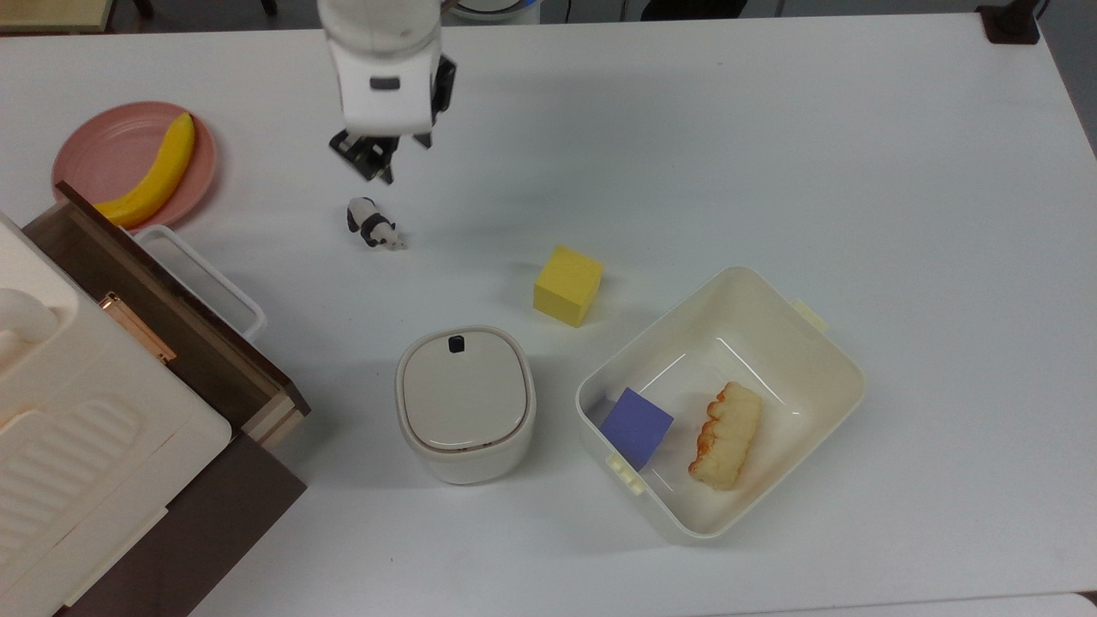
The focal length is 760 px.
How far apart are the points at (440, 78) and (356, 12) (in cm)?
19.5
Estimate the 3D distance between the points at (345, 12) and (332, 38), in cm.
4.2
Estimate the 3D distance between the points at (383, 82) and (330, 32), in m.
0.051
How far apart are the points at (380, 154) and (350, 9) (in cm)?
20.4
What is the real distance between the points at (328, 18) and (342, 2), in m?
0.036
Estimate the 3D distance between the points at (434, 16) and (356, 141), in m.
0.154
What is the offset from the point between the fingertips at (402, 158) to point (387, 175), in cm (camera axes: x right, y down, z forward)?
-0.9, 2.2, -2.7
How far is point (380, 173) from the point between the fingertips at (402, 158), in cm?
4.2
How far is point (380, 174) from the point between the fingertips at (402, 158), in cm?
4.3
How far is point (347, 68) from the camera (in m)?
0.549
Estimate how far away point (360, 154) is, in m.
0.664
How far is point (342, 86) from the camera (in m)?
0.550
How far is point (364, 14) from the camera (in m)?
0.510
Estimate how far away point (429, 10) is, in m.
0.539
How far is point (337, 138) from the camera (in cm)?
65.6
